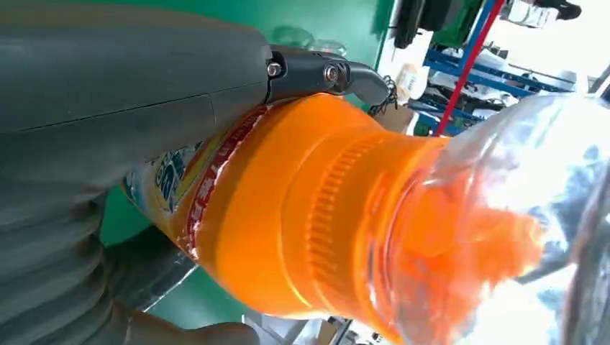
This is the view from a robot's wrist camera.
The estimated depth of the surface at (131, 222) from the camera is 33.0 cm.
